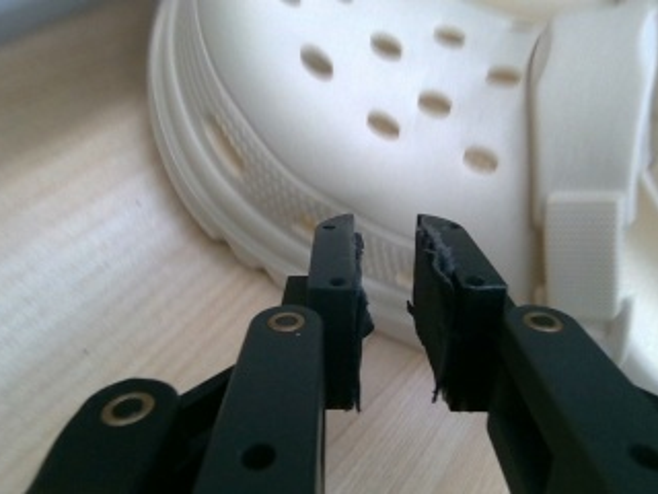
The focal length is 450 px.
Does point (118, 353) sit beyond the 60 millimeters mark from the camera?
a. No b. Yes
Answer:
b
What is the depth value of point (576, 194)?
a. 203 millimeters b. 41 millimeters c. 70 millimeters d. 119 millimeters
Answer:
d
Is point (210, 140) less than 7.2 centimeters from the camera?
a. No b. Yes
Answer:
a
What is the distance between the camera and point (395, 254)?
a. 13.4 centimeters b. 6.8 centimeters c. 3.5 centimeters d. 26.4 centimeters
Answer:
a
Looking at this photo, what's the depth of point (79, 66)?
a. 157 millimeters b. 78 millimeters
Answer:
a
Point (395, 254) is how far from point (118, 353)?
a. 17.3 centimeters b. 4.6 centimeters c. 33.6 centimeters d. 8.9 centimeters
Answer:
d
